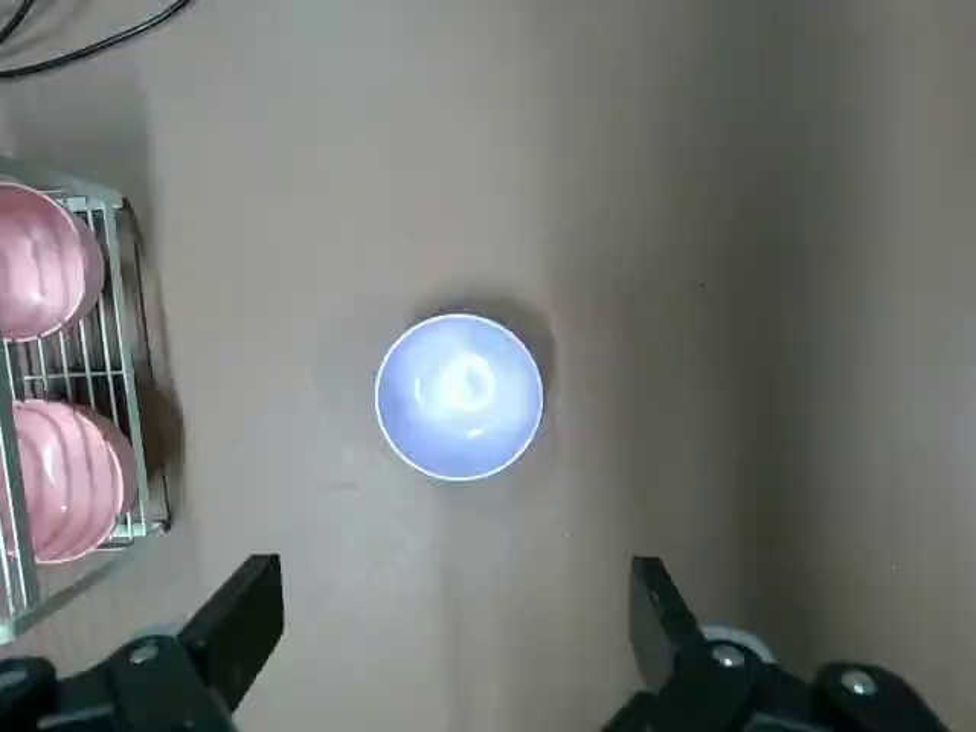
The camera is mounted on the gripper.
Query: What's the forward offset of the bowl @ (459, 382) from the fingertips along the tool axis? (in m) Number only.
Result: 0.367
